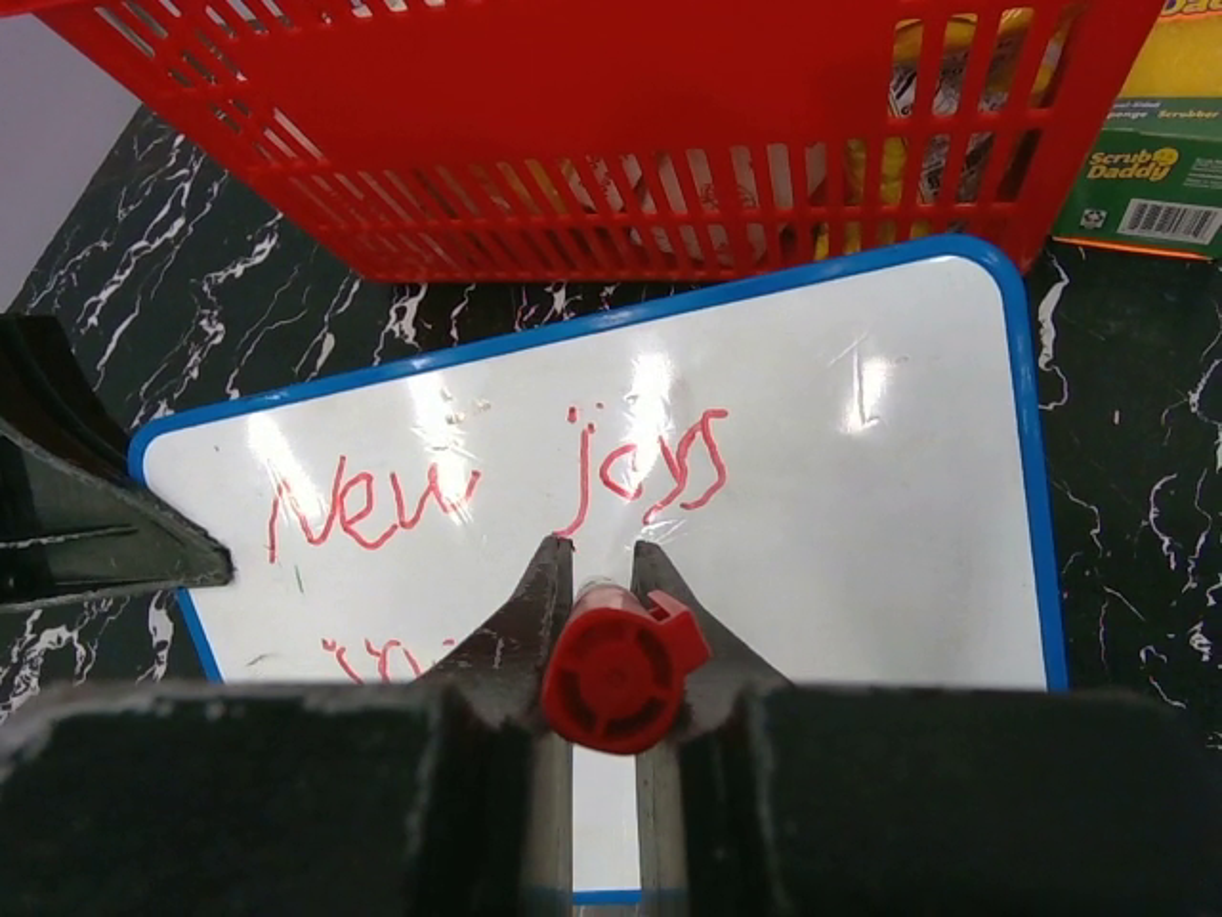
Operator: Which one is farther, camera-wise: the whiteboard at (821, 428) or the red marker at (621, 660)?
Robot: whiteboard
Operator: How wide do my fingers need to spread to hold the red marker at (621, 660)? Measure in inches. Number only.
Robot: 0.5
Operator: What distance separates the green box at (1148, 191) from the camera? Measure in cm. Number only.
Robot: 31.3
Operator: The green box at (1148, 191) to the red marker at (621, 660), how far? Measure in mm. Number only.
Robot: 354
